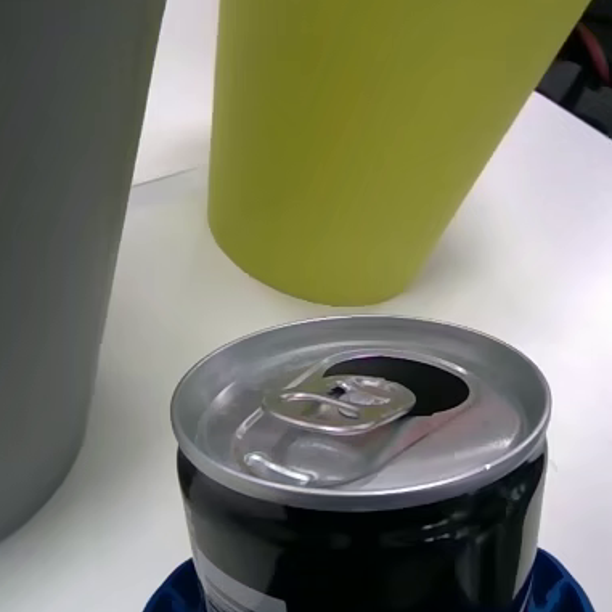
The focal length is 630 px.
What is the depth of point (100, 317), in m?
0.220
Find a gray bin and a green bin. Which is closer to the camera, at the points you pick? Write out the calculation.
Gray bin: at (58, 153), depth ≈ 13.7 cm
Green bin: at (379, 71), depth ≈ 28.3 cm
Depths: 13.7 < 28.3
Answer: gray bin
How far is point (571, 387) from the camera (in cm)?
42.4
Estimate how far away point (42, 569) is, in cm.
24.5
